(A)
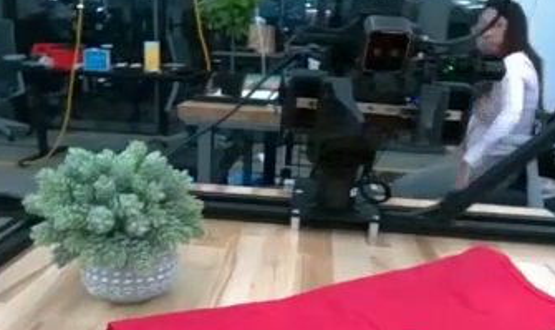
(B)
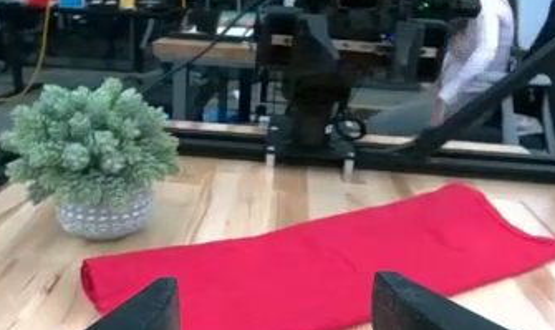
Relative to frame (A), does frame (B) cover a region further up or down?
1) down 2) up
1) down
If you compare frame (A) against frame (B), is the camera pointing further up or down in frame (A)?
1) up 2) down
1) up
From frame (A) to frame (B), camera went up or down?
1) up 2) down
2) down
